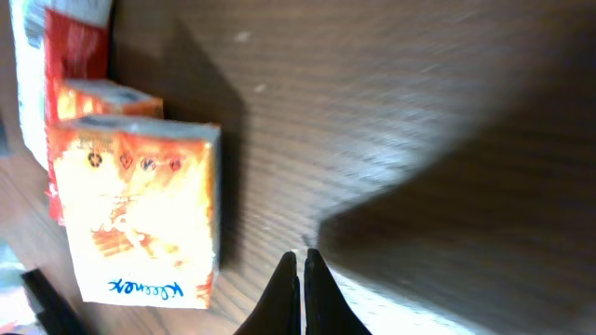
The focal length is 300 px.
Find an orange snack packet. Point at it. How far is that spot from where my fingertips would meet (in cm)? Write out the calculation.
Where the fingertips would meet: at (294, 277), depth ≈ 9.5 cm
Orange snack packet: at (135, 163), depth ≈ 9.7 cm
Ahead = object depth - fingertip depth = 9.7 - 9.5 = 0.2 cm
Right of the fingertips ≈ -5.1 cm
Down from the fingertips ≈ -3.6 cm
Total distance = √(ahead² + right² + down²) = √(0.2² + (-5.1)² + (-3.6)²) = 6.2 cm
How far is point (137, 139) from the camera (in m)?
0.095
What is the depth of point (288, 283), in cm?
7.2
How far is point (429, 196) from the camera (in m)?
0.076
